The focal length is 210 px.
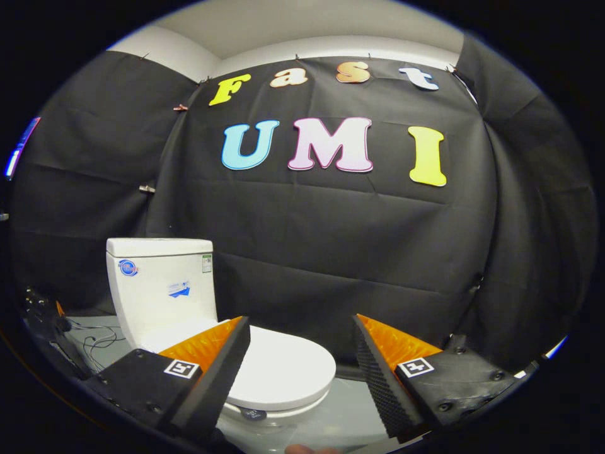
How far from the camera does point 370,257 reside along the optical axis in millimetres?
744

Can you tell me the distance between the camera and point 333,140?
85.9 centimetres

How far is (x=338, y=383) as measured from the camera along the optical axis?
65.2 centimetres

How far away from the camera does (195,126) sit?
3.914 feet

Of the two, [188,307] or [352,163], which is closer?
[188,307]

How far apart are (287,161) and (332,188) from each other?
10.54 inches

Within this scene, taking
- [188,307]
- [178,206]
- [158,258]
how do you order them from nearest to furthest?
[158,258], [188,307], [178,206]

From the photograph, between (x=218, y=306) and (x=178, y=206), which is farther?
(x=178, y=206)

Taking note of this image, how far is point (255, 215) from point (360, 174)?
1.634 ft

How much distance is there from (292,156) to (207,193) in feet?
1.68

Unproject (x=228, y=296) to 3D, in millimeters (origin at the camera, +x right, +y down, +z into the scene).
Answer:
(-360, 383, 903)

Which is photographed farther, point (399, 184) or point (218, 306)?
point (218, 306)

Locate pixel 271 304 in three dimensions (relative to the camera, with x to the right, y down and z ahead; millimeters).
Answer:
(-137, 385, 836)

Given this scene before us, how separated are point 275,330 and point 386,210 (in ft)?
2.48

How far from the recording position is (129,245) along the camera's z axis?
0.37 metres

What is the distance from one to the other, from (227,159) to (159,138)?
0.70m

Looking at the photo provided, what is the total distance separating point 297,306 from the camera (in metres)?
0.80

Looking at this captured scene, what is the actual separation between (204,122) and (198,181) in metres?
0.57

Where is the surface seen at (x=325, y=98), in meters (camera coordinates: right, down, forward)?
(0.122, -0.803, 0.908)

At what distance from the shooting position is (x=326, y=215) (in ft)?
2.68

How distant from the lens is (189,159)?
113.4 cm

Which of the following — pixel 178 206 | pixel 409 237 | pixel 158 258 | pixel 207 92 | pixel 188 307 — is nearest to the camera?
pixel 158 258

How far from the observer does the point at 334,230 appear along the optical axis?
0.80 metres
